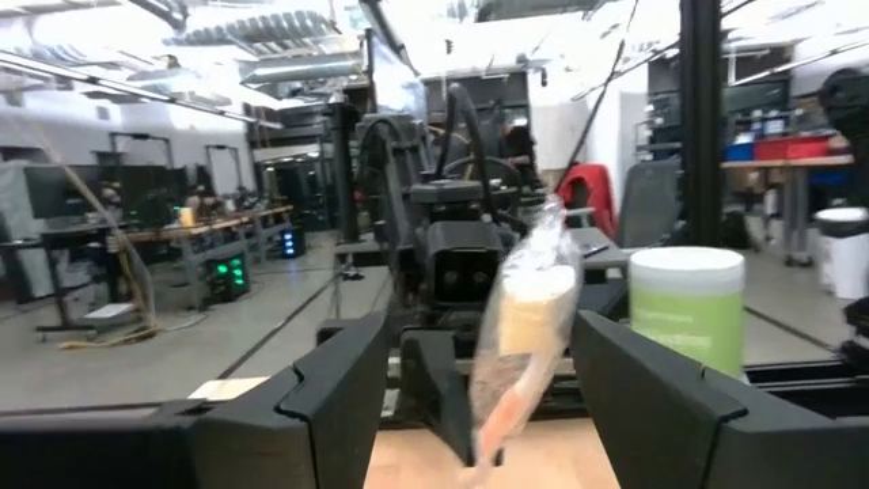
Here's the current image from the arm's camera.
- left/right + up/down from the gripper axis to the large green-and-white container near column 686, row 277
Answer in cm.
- right by 23.0 cm; down by 11.6 cm
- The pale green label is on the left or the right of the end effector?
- right
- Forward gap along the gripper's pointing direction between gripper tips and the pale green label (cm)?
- 28.1 cm
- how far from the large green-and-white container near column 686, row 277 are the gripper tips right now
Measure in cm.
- 39.1 cm
